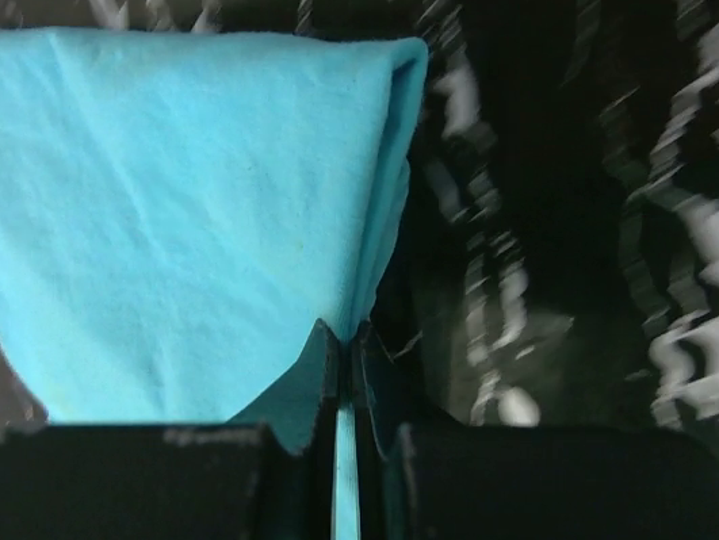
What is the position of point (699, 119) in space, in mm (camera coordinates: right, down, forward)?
(76, -33, 117)

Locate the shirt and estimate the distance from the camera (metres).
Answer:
[184, 199], 0.164 metres

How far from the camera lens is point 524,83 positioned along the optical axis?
0.425ft

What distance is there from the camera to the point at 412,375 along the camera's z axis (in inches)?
7.16

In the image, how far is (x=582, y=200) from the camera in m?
0.135

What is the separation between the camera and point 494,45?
0.129 meters

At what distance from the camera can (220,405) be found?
187 mm

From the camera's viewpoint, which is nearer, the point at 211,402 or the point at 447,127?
the point at 447,127

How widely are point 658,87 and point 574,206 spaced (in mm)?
33

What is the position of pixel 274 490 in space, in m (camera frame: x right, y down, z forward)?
(-0.007, 0.017, 0.042)

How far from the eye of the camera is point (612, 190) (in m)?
0.131

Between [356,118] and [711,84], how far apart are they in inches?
3.06

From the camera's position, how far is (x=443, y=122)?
142mm

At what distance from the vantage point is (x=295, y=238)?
14.6cm

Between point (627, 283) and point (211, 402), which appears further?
point (211, 402)

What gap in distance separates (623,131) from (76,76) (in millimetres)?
160

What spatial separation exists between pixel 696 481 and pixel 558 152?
0.371 ft

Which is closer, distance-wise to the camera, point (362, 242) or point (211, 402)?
point (362, 242)
